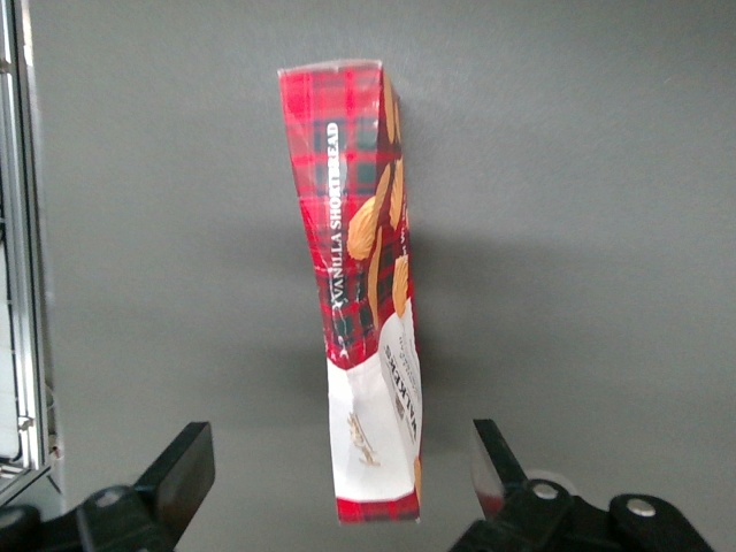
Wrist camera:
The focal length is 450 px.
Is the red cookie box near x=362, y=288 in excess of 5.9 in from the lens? yes
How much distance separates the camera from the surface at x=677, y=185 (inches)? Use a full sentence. The surface at x=677, y=185 lies at roughly 10.4 in from the camera.
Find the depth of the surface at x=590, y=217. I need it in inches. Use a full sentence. Judging by eye, the surface at x=590, y=217 is 10.8 in from the camera.
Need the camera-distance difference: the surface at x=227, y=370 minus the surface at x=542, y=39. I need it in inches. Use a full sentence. The surface at x=227, y=370 sits deeper in the scene than the surface at x=542, y=39, by 2.7 in.
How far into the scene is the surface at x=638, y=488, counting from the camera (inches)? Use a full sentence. The camera sees the surface at x=638, y=488 at a depth of 12.4 in.
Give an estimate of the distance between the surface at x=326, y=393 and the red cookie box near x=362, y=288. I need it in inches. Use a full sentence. The surface at x=326, y=393 and the red cookie box near x=362, y=288 sit about 6.0 in from each other.
